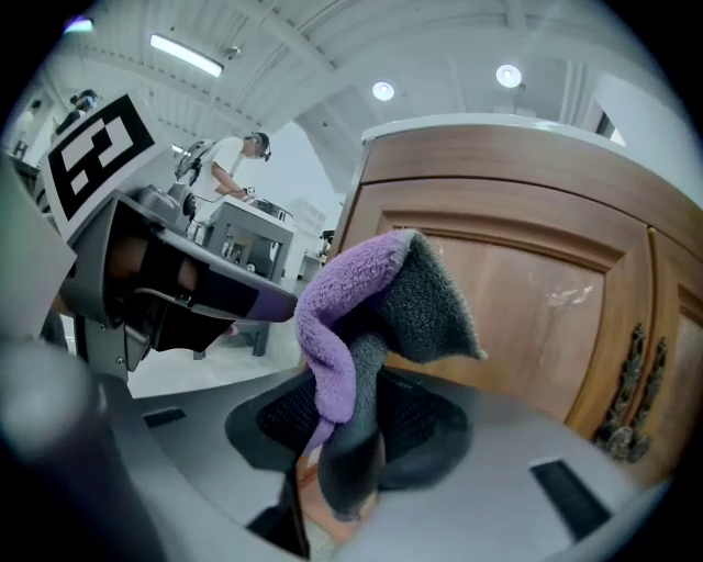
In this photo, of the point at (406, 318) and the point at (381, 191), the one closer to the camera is the point at (406, 318).
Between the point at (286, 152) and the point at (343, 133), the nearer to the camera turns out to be the point at (286, 152).
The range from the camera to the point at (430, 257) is 0.064 m.
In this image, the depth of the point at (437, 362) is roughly 0.105 m.
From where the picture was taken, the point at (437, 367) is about 0.104 m away.
